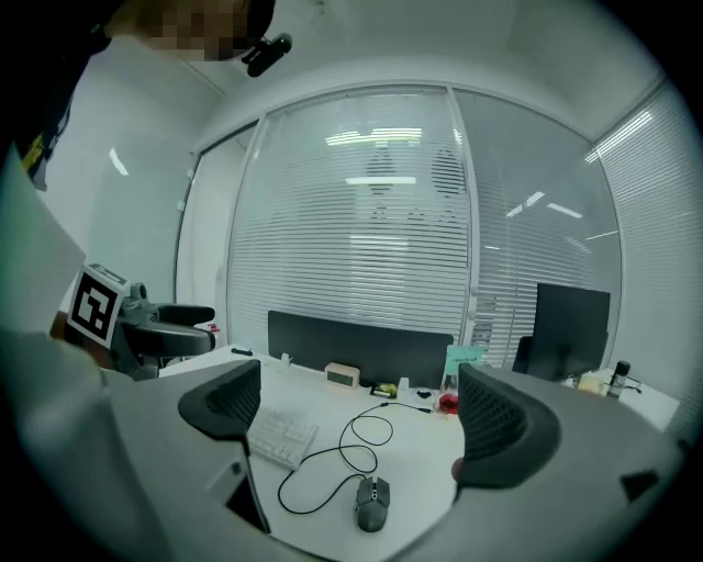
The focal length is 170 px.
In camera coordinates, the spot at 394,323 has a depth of 26 inches.
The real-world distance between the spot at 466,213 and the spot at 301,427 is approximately 38 inches.
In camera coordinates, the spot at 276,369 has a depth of 26 inches.
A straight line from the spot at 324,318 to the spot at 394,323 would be 12 inches long.
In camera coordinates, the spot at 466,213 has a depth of 24 inches.
